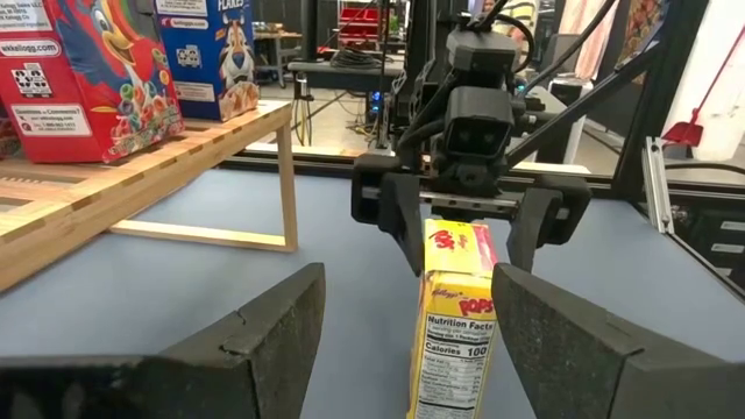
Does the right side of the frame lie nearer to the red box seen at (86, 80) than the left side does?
No
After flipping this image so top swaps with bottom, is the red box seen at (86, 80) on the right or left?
Left
